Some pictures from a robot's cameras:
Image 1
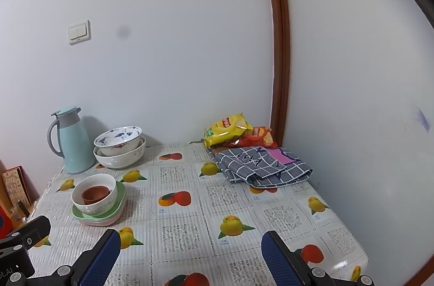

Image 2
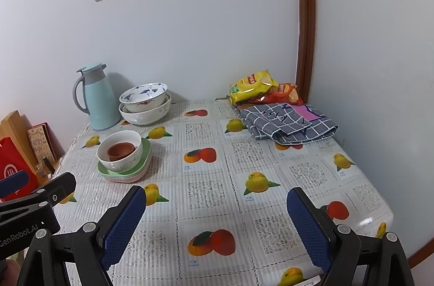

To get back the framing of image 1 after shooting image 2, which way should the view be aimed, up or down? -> up
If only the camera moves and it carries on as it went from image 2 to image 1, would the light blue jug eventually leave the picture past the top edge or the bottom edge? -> the bottom edge
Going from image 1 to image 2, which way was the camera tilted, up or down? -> down
